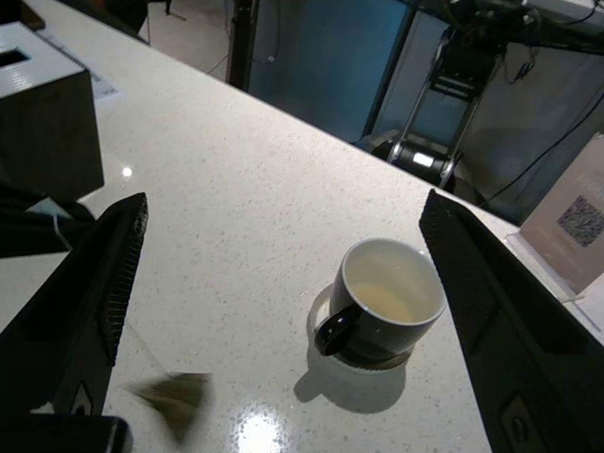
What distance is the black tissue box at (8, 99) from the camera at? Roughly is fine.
35 cm

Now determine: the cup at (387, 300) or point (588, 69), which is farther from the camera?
point (588, 69)

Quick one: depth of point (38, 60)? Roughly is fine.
40 cm

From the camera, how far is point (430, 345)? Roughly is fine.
45 cm

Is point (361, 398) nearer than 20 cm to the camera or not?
no

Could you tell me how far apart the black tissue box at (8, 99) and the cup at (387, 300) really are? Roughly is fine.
38 cm

